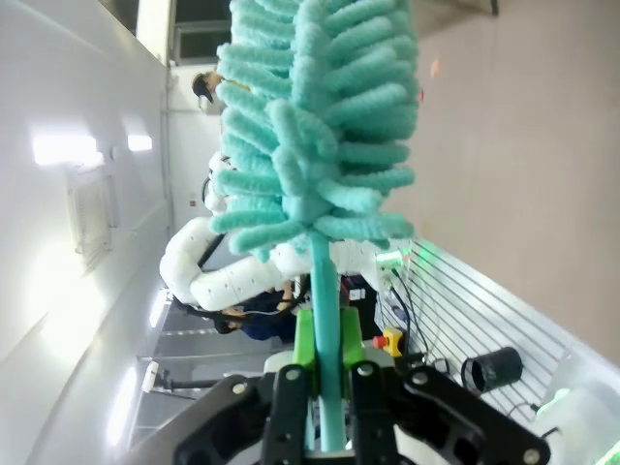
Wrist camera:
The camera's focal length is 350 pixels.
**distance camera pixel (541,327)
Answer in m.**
0.51 metres

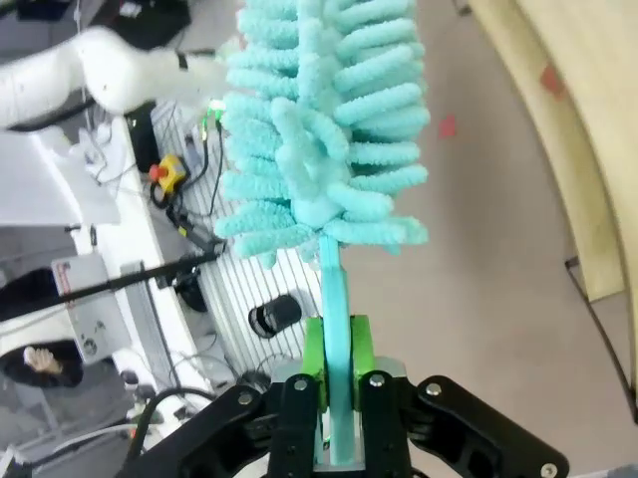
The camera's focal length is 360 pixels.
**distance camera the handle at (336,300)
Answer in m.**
0.12 metres

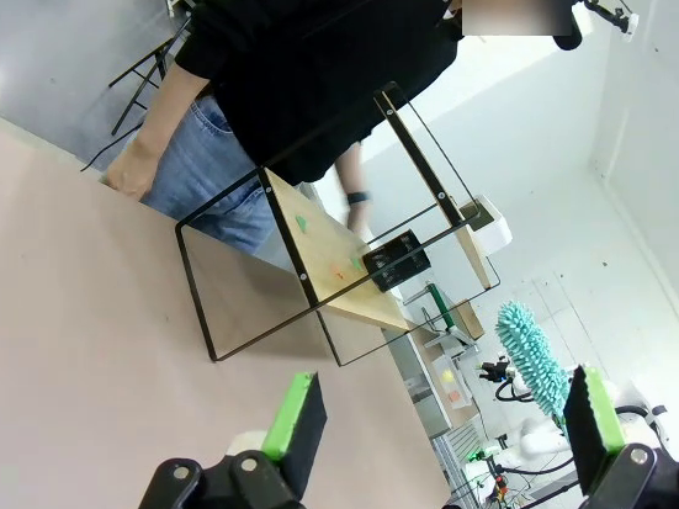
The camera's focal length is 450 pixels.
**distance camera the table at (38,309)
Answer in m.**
0.38 metres

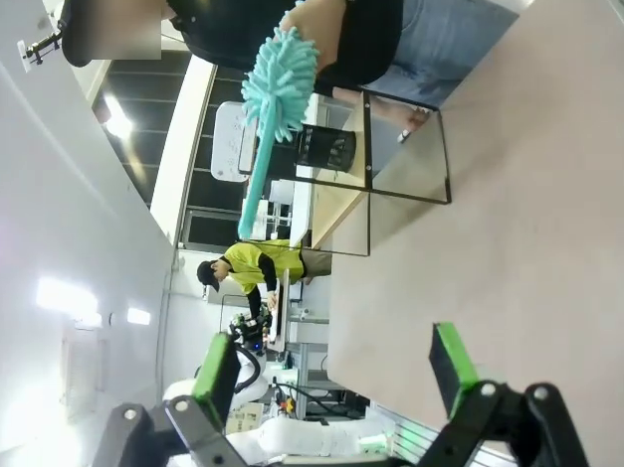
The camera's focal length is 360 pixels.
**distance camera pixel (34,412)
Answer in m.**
1.73 metres

